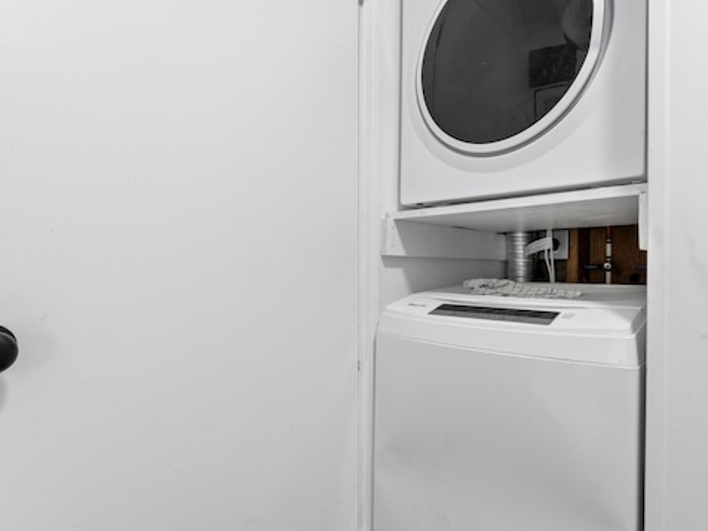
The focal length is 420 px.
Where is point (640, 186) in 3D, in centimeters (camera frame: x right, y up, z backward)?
(50, 14, -68)

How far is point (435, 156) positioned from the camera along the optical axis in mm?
1063

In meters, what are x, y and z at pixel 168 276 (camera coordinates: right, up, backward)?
(-0.34, -0.02, -0.81)

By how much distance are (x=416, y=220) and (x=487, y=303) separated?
30cm

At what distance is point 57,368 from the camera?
0.71m

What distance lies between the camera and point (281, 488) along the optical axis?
0.96 meters

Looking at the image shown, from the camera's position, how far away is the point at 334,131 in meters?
1.05

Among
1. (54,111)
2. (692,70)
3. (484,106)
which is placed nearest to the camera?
(692,70)

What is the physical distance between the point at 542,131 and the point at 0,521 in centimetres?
113

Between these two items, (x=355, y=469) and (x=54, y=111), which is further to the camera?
(x=355, y=469)

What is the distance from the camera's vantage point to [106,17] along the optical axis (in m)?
0.74

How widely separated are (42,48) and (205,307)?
48 centimetres

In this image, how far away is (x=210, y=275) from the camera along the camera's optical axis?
0.86 metres

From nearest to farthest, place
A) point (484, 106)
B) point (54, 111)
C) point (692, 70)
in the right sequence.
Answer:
1. point (692, 70)
2. point (54, 111)
3. point (484, 106)

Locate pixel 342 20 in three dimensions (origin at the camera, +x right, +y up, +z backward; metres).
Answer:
(-0.03, 0.62, -1.06)

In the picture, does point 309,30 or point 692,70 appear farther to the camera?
point 309,30

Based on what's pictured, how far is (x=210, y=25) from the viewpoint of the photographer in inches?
33.5

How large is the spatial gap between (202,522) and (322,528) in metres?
0.32

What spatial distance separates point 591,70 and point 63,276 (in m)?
1.00

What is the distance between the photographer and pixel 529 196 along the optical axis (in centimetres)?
90

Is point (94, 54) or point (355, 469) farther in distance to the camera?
point (355, 469)

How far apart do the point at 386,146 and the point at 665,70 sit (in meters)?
0.67

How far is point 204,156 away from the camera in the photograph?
847 mm
